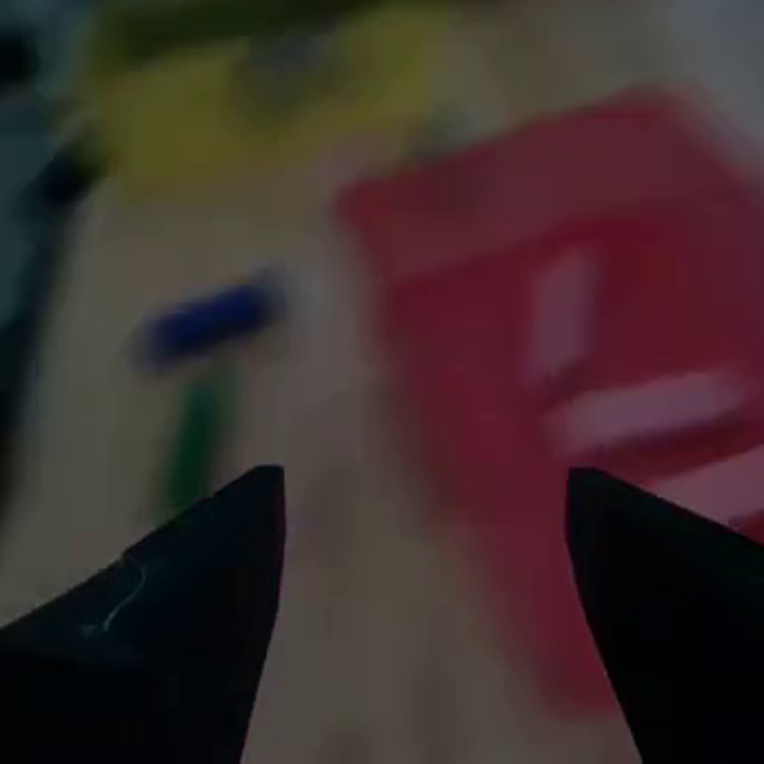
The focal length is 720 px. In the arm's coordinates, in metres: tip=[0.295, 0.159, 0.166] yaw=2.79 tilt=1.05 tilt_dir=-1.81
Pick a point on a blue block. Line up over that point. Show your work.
Blue block: pixel (212, 320)
Where the gripper would land: (499, 746)
Offset right in the picture ≈ -0.125 m
Offset up in the picture ≈ 0.204 m
Picture right, in the arm's axes = (cos(yaw), sin(yaw)) = (cos(2.79), sin(2.79)) = (-0.939, 0.344)
Picture up, in the arm's axes = (-sin(yaw), cos(yaw)) = (-0.344, -0.939)
Move = offset right × picture right + offset up × picture up = -0.125 × (-0.939, 0.344) + 0.204 × (-0.344, -0.939) = (0.047, -0.235) m
New position = tip + move = (0.295, 0.159) + (0.047, -0.235) = (0.342, -0.076) m
Length of the move = √(0.047² + (-0.235)²) = 0.240 m
Already lined up (within 0.02 m)? 0.240 ≥ 0.02, so no
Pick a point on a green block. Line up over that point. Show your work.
Green block: pixel (189, 434)
Where the gripper would land: (499, 746)
Offset right in the picture ≈ -0.130 m
Offset up in the picture ≈ 0.140 m
Picture right, in the arm's axes = (cos(yaw), sin(yaw)) = (cos(2.79), sin(2.79)) = (-0.939, 0.344)
Picture up, in the arm's axes = (-sin(yaw), cos(yaw)) = (-0.344, -0.939)
Move = offset right × picture right + offset up × picture up = -0.130 × (-0.939, 0.344) + 0.140 × (-0.344, -0.939) = (0.074, -0.176) m
New position = tip + move = (0.295, 0.159) + (0.074, -0.176) = (0.369, -0.017) m
Length of the move = √(0.074² + (-0.176)²) = 0.191 m
Already lined up (within 0.02 m)? 0.191 ≥ 0.02, so no
